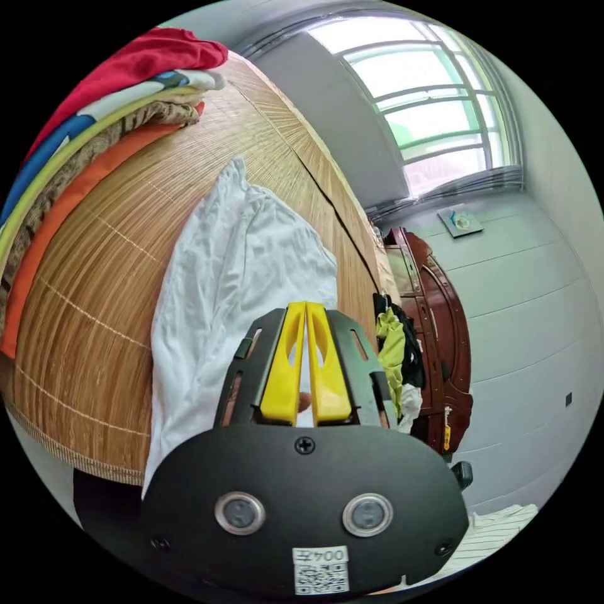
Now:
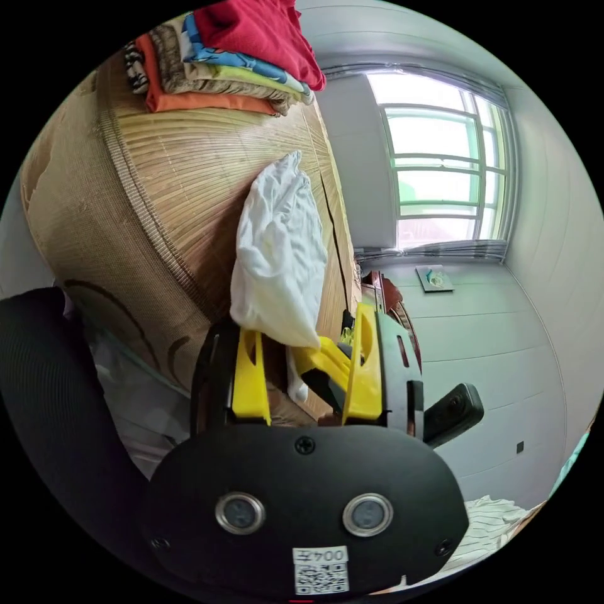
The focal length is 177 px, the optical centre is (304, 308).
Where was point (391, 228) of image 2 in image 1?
[398, 177]
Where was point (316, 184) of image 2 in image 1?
[295, 170]
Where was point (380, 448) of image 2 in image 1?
on the gripper
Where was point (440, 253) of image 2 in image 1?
[458, 191]
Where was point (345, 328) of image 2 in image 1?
[380, 315]
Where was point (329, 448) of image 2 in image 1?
on the gripper
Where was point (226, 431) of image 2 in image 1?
on the gripper
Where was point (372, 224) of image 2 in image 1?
[377, 179]
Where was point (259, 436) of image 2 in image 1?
on the gripper
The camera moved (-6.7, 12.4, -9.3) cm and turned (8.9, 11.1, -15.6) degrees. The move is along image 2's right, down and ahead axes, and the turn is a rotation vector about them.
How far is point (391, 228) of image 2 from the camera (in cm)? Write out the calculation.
Same point in image 1: (398, 177)
Lens distortion: too large to triangulate
Depth ≈ 226.7 cm
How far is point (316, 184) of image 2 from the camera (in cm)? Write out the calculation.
Same point in image 1: (295, 170)
Lens distortion: too large to triangulate
Depth ≈ 64.3 cm
